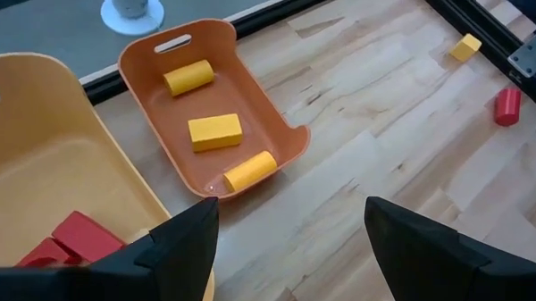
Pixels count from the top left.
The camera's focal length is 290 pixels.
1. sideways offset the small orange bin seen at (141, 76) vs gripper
158 millimeters left
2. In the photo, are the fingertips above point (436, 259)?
yes
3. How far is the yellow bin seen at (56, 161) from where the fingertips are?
roughly 327 millimeters
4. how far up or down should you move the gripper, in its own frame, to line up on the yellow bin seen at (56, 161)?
53 millimeters down
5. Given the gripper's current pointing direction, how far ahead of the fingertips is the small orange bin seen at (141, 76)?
roughly 262 millimeters
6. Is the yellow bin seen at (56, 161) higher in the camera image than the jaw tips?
yes
